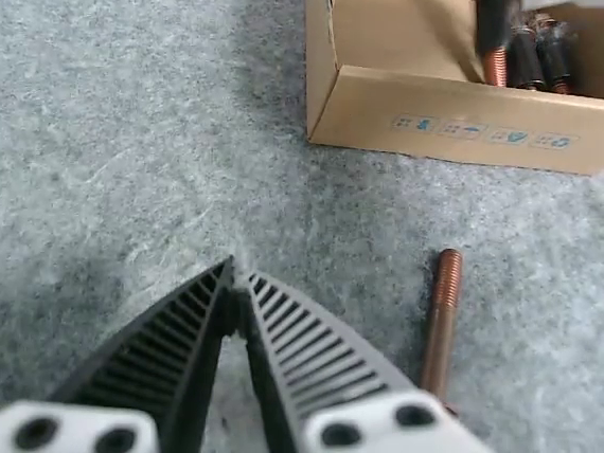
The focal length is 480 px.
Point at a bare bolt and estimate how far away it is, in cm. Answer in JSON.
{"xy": [441, 315], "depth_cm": 19.1}
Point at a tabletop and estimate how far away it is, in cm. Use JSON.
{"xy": [86, 103], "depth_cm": 22.2}
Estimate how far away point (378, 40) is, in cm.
26.8
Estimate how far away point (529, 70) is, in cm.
25.1
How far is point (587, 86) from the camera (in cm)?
25.7
